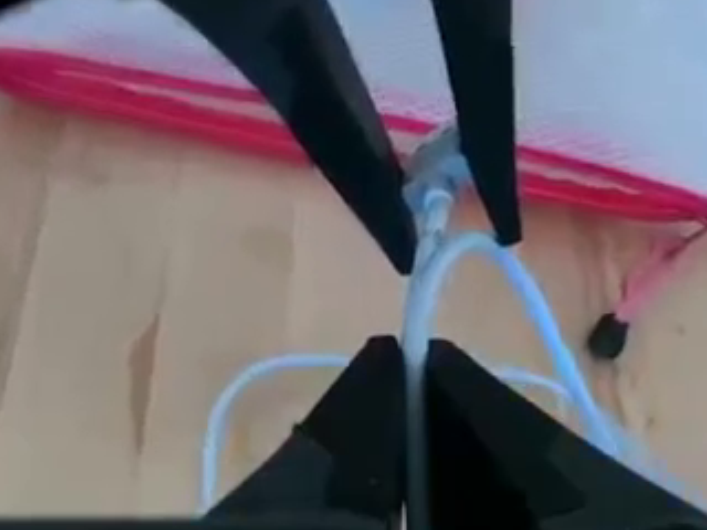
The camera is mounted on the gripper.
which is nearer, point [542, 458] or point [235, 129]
point [542, 458]
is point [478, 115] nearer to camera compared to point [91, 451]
yes
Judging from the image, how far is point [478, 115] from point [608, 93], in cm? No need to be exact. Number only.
21
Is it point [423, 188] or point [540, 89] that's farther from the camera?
point [540, 89]
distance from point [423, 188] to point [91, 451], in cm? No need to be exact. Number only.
15
